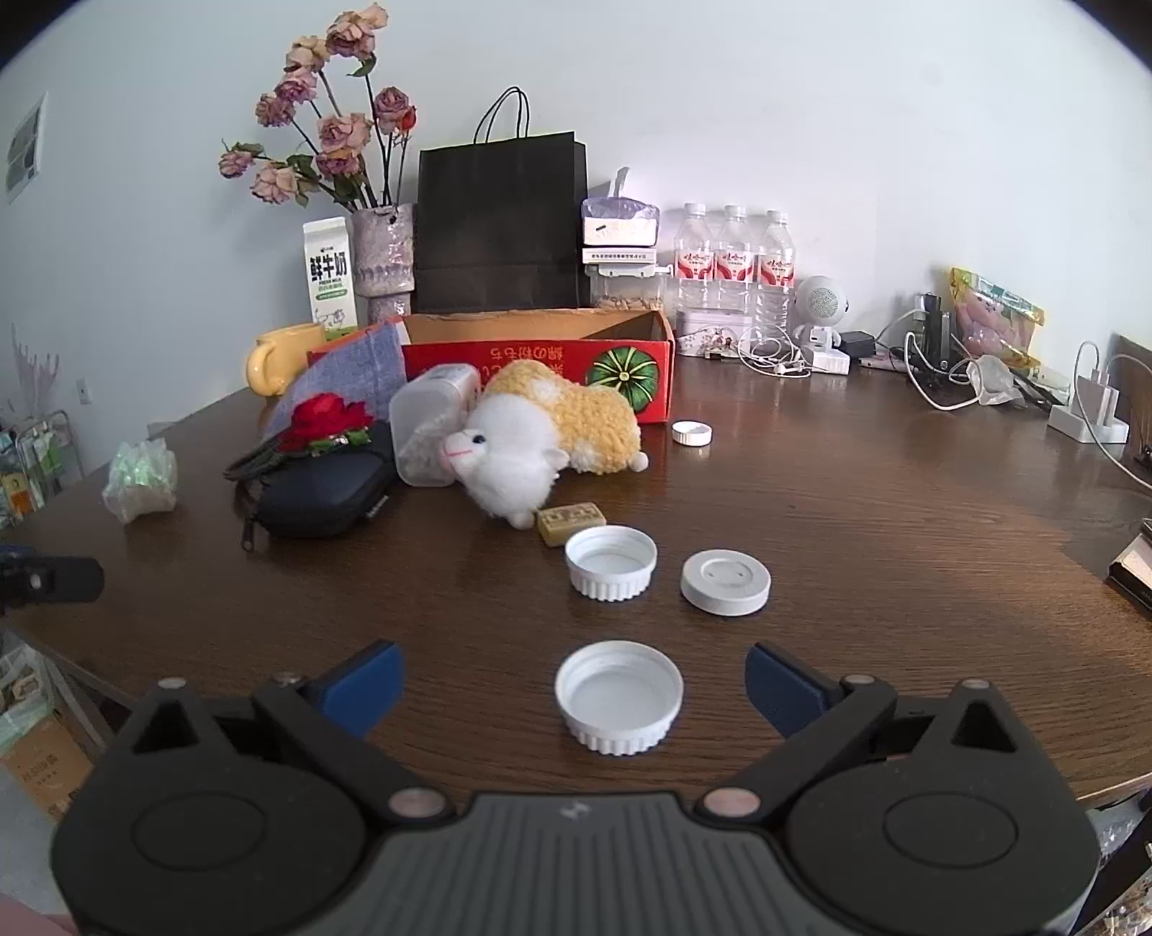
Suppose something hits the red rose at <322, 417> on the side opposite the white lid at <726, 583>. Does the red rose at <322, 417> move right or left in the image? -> right
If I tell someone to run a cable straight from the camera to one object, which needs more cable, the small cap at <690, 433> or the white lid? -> the small cap
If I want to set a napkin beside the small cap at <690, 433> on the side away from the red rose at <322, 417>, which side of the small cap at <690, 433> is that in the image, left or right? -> right
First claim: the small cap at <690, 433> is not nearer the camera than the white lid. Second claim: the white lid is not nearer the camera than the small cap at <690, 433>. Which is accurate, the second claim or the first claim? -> the first claim
